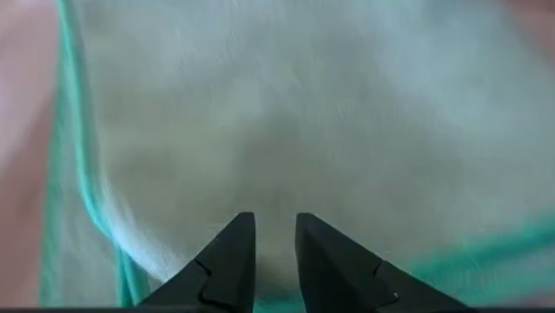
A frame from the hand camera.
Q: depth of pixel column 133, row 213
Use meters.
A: 0.134 m
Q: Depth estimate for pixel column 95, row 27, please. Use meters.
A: 0.165 m
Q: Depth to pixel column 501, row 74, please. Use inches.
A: 7.2 in
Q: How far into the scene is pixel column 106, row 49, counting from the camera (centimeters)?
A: 16.1 cm
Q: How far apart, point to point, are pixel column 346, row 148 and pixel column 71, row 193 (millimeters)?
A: 112 mm
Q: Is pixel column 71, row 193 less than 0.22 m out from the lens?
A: yes
